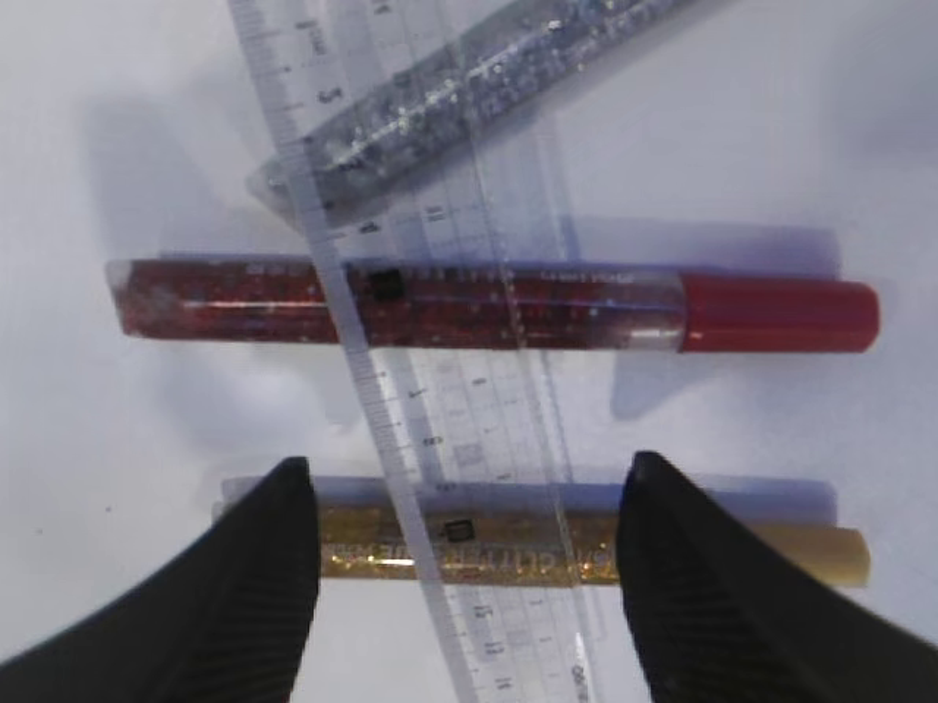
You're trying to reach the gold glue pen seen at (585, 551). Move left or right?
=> Right.
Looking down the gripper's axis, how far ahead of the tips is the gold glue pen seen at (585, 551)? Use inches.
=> 0.5 inches.
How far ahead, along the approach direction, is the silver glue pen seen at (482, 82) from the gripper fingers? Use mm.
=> 14 millimetres.
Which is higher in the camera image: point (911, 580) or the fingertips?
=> The fingertips.
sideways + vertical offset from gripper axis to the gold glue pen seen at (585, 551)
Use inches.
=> 0.9 inches to the right, 1.1 inches down.
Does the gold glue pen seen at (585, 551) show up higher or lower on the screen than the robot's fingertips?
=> Lower.
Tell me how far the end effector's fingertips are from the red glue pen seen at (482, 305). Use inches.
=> 1.1 inches.
